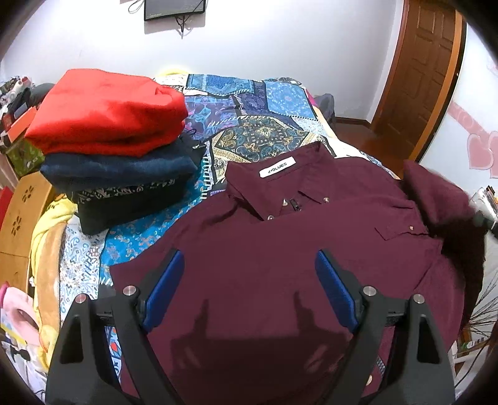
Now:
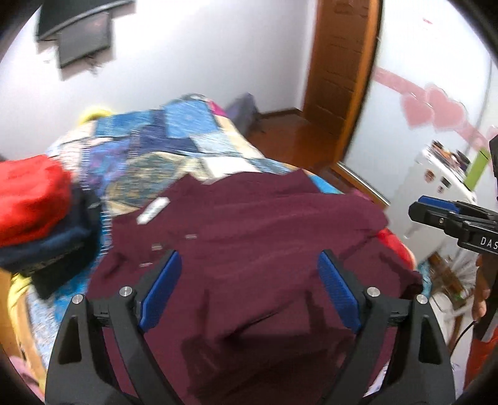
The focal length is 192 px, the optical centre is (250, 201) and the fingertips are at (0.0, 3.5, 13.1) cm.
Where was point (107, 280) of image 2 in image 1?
[205, 228]
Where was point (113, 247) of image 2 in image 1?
[222, 193]
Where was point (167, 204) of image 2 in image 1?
[296, 166]
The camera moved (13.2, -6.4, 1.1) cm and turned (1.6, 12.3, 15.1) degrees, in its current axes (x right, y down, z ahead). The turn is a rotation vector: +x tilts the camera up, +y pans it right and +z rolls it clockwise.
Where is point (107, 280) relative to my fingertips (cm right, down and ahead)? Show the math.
Same point in image 1: (205, 228)
Lens distortion: too large to triangulate
Depth by eye ≈ 22.1 cm
Right of the camera ≈ -22.5 cm
Down from the camera ≈ 12.6 cm
Offset = (right, down, depth) − fingertips = (-22.5, 12.6, 22.1) − (0.0, 3.5, 13.1) = (-22.5, 9.1, 9.0) cm
Would closing now pinch that exact spot? no
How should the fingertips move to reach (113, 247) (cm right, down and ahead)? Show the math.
Same point in image 1: (222, 193)
Lens distortion: too large to triangulate
Depth by eye ≈ 23.4 cm
Right of the camera ≈ -21.1 cm
Down from the camera ≈ 7.2 cm
Offset = (right, down, depth) − fingertips = (-21.1, 7.2, 23.4) − (0.0, 3.5, 13.1) = (-21.1, 3.7, 10.3) cm
Would closing now pinch that exact spot? no
